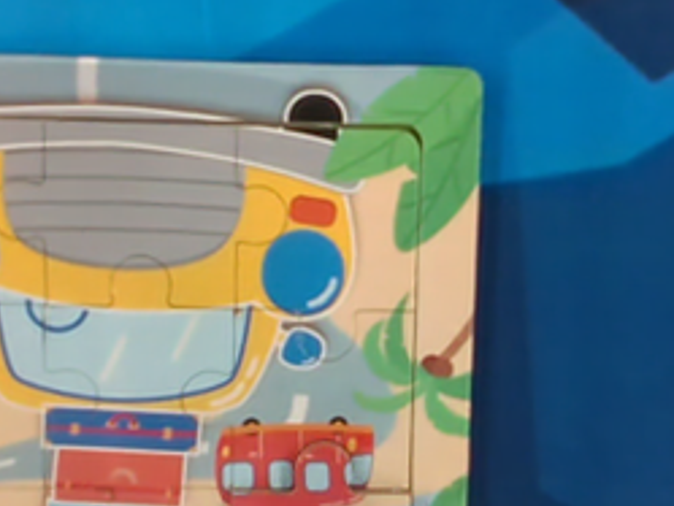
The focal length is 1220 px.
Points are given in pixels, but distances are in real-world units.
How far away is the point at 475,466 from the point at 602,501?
3.1 centimetres

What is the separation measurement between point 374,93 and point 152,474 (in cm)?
9.8

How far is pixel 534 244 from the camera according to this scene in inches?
10.85

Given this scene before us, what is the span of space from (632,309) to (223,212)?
0.10m

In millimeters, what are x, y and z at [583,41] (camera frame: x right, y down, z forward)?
(54, -46, 271)

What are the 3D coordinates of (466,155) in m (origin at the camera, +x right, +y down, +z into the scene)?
(0.028, -0.021, 0.268)

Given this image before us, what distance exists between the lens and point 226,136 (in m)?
0.26

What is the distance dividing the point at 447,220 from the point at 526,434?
5.4cm

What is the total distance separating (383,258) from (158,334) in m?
0.05

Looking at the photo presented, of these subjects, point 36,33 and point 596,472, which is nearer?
point 36,33

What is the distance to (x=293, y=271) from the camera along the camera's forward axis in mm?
268

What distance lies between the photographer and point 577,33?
0.27m

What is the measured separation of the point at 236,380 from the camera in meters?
0.27

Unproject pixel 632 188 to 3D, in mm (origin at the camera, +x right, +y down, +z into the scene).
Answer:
(66, -15, 275)

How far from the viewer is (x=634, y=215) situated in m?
0.28

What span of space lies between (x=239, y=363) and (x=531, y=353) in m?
0.07

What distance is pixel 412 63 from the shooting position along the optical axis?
0.881 feet

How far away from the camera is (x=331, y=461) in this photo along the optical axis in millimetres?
274

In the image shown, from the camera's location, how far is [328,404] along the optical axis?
0.27 metres
